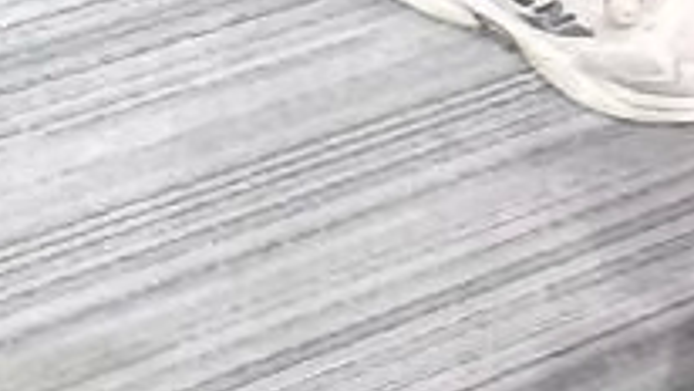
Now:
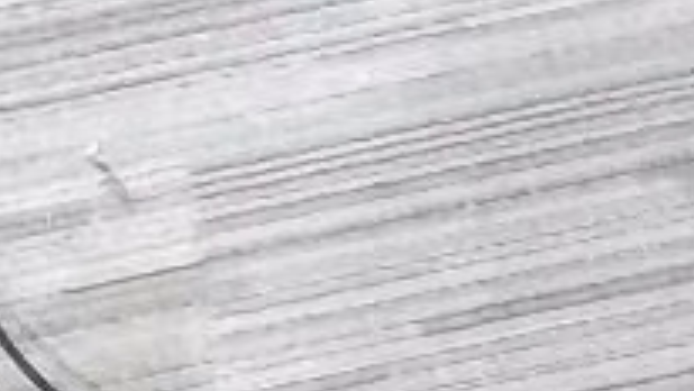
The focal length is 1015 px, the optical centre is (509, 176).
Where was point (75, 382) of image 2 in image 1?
out of view
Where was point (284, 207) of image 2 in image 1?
[22, 296]
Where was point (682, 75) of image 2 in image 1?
[417, 109]
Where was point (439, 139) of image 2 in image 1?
[181, 204]
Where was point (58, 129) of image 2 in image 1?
out of view
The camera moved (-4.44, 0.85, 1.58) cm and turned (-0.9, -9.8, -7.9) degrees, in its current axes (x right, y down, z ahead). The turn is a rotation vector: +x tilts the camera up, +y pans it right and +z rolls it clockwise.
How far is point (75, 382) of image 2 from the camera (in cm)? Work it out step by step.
Match in image 1: out of view, so can't triangulate
Depth by eye ~ 54.9 cm
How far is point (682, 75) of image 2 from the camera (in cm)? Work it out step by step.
Match in image 1: (417, 109)
Lens distortion: small
With the camera's turn undone = (417, 109) rotated by (0.9, 9.8, 7.9) degrees = (602, 93)
Parallax in x = 602 - 682 = -80 px
Pixels from centre = 602 - 509 = 93 px
Depth = (focal length * move right - pixels from centre * move ahead) / parallax = (1015 * (-4.44) - 93 * 1.58) / (-80) = (-4506.6 - 146.94) / (-80) = -4653.54 / (-80) = 58.2 cm
